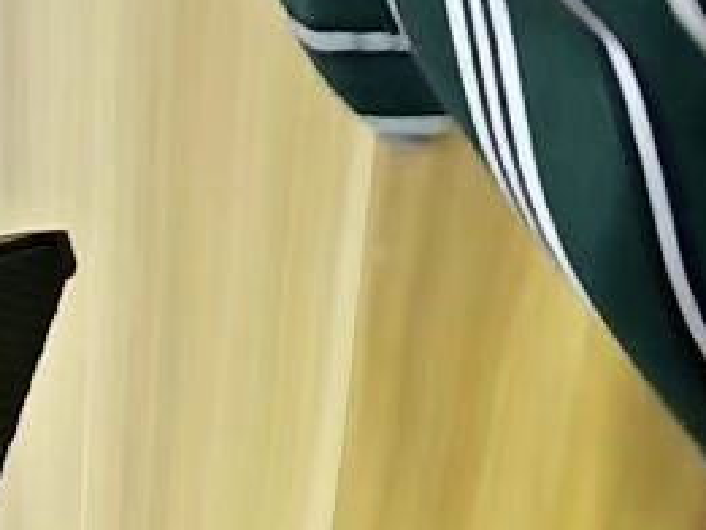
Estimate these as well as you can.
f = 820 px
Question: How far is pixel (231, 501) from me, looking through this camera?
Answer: 9.0 inches.

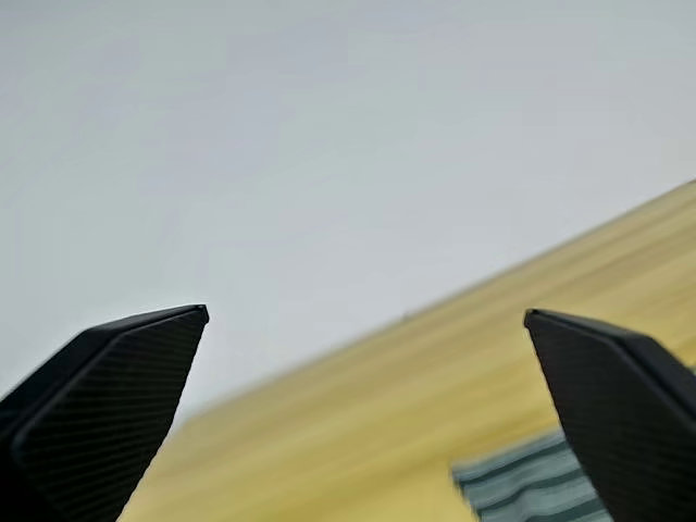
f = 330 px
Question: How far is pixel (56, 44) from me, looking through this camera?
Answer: 24.7 inches.

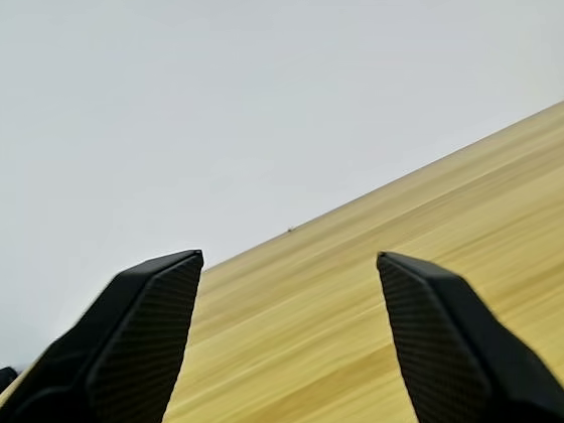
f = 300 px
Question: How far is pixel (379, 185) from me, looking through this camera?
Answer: 31.2 inches.

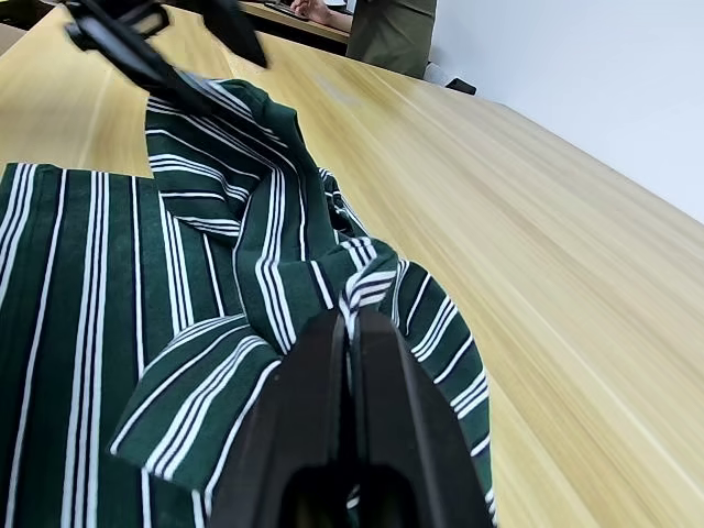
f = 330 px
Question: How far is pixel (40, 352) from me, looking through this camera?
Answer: 5.1 inches.

